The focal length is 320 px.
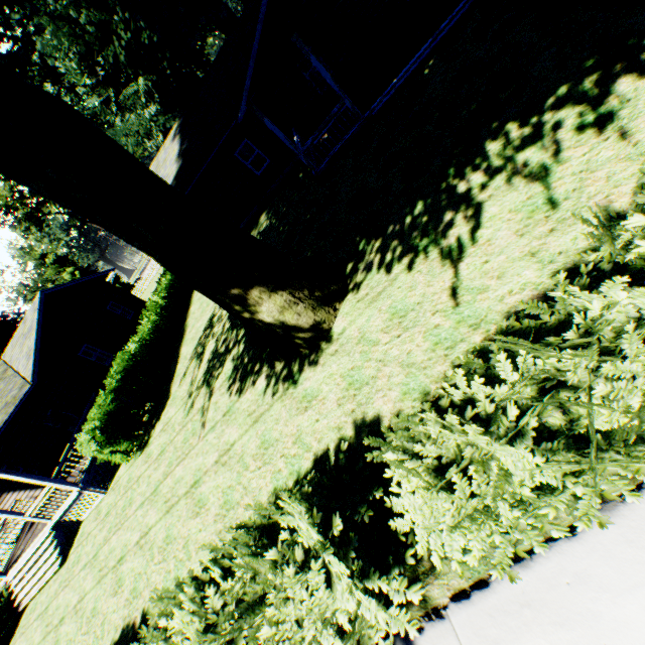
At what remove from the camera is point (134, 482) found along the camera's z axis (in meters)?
11.9

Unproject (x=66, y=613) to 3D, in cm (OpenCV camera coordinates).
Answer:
(-851, 964, 1070)

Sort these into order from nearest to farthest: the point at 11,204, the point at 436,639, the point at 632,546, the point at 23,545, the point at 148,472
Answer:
the point at 632,546, the point at 436,639, the point at 148,472, the point at 23,545, the point at 11,204

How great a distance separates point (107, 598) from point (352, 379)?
9820 mm

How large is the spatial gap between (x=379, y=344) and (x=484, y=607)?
369cm

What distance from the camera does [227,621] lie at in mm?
3922

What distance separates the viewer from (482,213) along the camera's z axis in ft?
18.3

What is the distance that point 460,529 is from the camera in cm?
314

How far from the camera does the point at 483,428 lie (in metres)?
2.95

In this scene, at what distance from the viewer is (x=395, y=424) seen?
13.3 feet

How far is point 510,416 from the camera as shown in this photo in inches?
115

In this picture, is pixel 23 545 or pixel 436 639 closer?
pixel 436 639

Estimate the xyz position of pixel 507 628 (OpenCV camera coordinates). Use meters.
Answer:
(1.62, 2.68, 2.83)

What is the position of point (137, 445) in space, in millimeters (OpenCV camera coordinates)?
(-7325, 4890, 12773)

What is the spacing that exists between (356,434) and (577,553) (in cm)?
300

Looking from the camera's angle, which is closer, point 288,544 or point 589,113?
point 288,544

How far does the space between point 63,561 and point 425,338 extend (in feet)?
58.3

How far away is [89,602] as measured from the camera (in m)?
9.77

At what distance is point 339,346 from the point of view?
266 inches

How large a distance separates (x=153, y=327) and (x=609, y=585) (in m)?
19.3

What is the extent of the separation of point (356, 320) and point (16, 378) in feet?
59.9

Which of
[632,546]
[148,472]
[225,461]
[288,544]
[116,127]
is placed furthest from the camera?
[116,127]

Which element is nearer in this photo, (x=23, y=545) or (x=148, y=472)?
(x=148, y=472)
